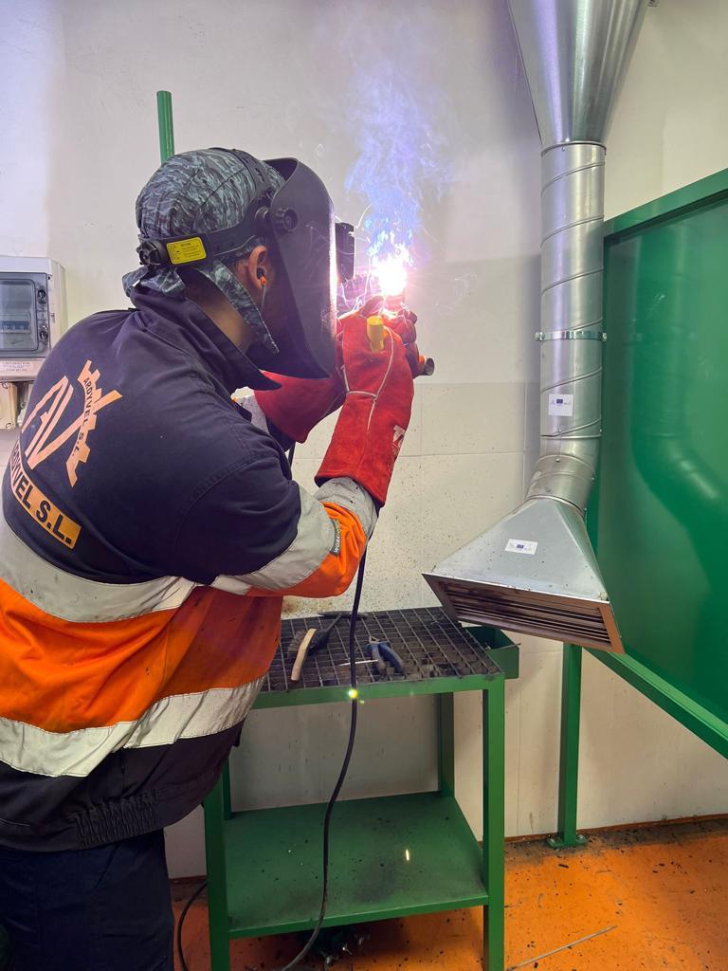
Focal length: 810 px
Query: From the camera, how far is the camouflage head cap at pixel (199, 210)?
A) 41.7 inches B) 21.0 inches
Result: A)
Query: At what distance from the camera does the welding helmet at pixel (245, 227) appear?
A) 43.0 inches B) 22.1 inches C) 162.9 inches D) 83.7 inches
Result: A)
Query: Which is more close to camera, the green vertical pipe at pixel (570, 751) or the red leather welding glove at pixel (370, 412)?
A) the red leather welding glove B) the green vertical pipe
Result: A)
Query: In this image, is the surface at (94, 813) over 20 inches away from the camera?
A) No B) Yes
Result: B)
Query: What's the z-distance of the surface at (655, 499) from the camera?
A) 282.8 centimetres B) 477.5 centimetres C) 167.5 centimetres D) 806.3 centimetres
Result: C)
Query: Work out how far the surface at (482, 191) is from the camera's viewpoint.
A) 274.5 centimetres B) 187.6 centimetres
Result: B)
